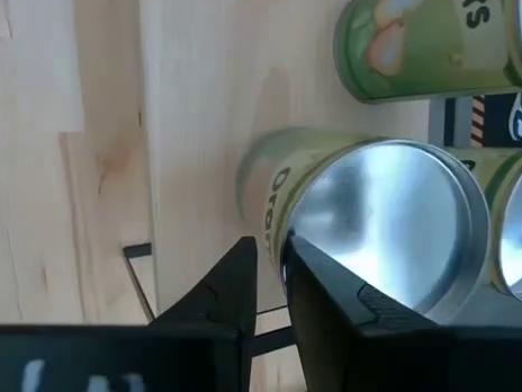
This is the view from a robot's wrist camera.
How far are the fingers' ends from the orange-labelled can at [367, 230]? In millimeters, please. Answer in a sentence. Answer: The fingertips are 40 mm from the orange-labelled can at [367, 230].
